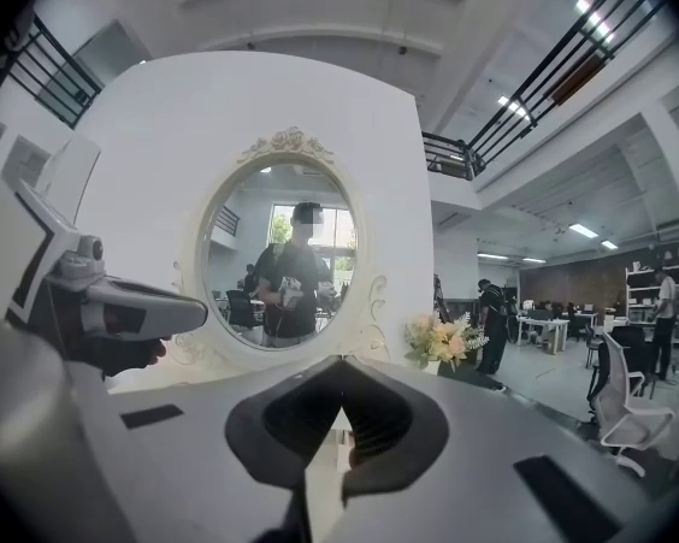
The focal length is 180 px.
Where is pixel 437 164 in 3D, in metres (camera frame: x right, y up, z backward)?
(1.514, 1.665, -2.342)

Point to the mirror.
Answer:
[283,266]

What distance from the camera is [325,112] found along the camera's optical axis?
0.51m

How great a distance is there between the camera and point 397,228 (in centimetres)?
50.7

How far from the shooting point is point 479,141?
2378 millimetres

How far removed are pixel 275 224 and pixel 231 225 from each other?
0.14 meters

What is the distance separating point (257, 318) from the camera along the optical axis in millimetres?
468

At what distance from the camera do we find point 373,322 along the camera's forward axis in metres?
0.45

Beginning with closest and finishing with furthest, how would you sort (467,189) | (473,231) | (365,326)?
(365,326) → (467,189) → (473,231)

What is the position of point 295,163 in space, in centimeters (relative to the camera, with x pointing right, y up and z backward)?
(-13.7, 33.1, -50.0)

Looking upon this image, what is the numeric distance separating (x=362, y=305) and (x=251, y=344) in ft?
1.05

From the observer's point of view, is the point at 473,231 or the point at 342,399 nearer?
the point at 342,399

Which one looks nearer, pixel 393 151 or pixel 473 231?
pixel 393 151

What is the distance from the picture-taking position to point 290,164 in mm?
502

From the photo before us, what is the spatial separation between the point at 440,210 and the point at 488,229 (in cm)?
171.8

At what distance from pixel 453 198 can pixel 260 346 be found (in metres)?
2.68

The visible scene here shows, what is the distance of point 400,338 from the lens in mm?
474

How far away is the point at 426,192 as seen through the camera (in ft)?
1.79
